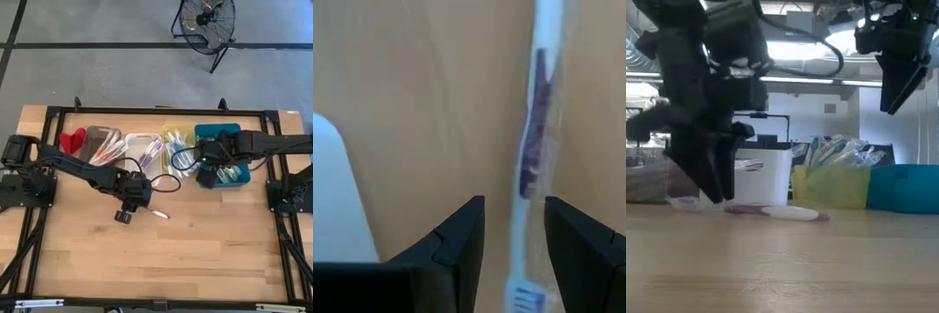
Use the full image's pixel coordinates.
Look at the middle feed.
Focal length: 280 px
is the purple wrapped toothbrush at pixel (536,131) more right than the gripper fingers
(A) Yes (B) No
A
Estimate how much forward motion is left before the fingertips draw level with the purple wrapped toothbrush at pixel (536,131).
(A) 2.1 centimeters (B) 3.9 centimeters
A
